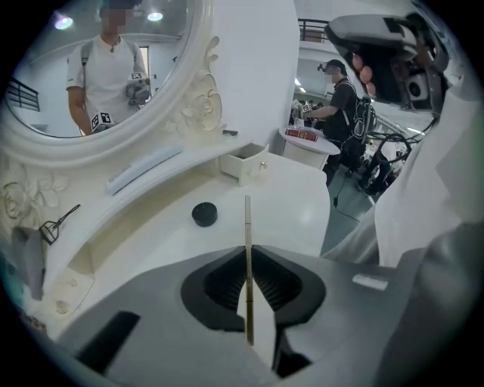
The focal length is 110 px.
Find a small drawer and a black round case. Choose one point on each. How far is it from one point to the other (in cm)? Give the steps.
Small drawer: at (244, 163), depth ≈ 27.4 cm
Black round case: at (203, 213), depth ≈ 21.3 cm
Gap in the image plane ≈ 13.7 cm
Depth gap = 27.4 − 21.3 = 6.1 cm
Distance = √(gap in the image plane² + depth gap²) = √(13.7² + 6.1²) = 15.0 cm
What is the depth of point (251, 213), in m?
0.245
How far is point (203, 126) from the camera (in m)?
0.322
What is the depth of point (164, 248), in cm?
16.8
